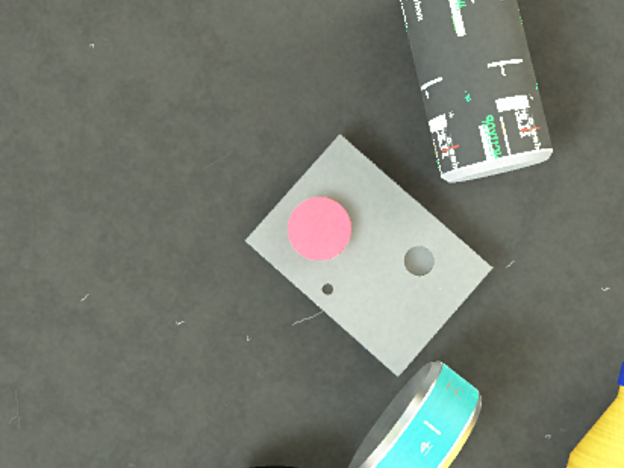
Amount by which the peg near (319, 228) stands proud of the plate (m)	0.007
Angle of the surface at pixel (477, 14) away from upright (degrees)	84
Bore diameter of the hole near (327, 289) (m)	0.007
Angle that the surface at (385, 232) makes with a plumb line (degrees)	90
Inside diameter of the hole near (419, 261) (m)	0.018
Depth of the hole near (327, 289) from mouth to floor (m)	0.006
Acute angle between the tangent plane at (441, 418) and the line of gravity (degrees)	62
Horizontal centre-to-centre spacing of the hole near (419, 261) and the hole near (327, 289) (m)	0.056
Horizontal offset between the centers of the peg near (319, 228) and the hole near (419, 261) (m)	0.061
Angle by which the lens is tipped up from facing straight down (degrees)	3
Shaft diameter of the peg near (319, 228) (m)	0.037
